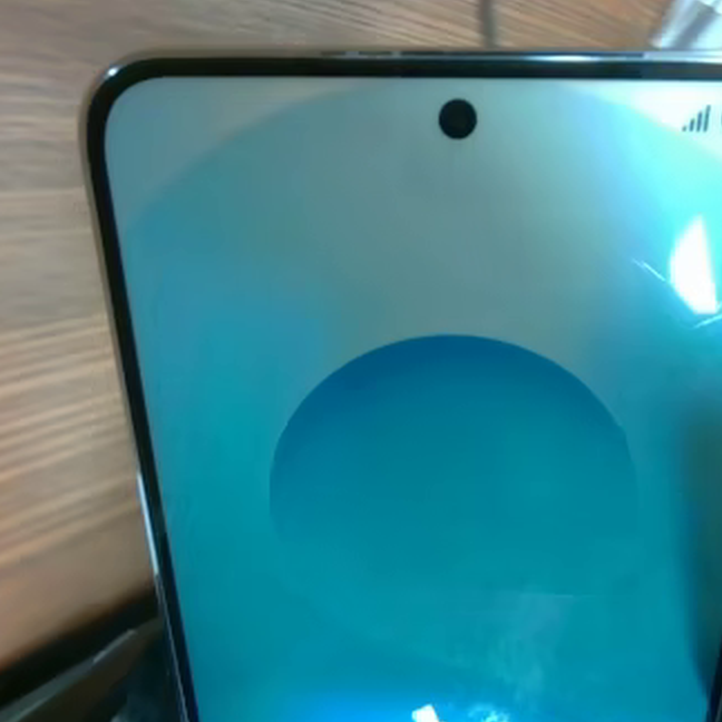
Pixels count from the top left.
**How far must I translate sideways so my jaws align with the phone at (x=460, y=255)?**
right: 0.002 m

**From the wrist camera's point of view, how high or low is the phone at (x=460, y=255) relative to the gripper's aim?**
up: 0.054 m

